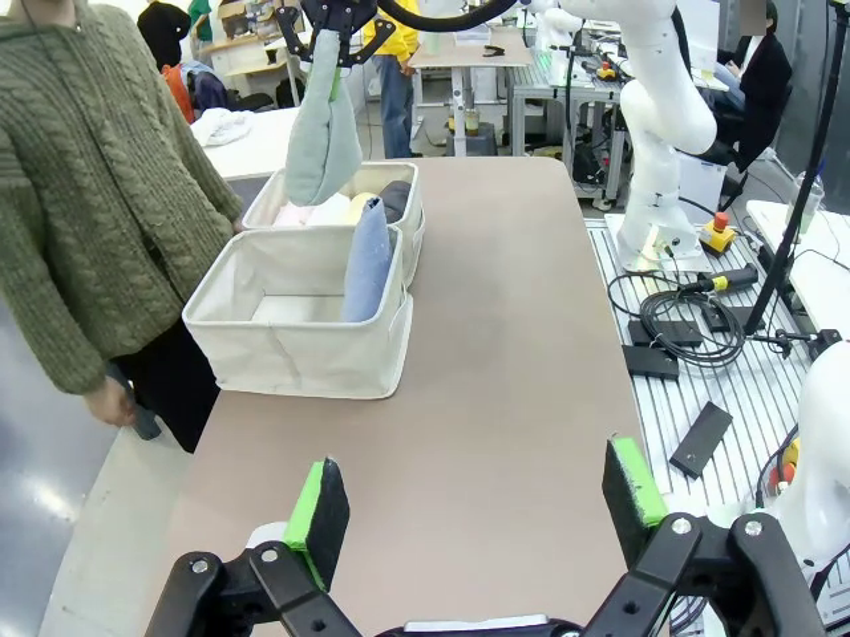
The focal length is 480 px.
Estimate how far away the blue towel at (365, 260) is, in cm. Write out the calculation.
True size ≈ 5.5 cm
Opposite edges: (350, 257), (389, 265)
Apparent size = √((389 - 350)² + (265 - 257)²) = 40 px
Depth = focal length × true size / apparent size = 480 × 5.5 / 40 = 66.0 cm
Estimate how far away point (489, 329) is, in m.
0.73
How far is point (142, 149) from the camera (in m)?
0.65
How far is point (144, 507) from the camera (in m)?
1.43
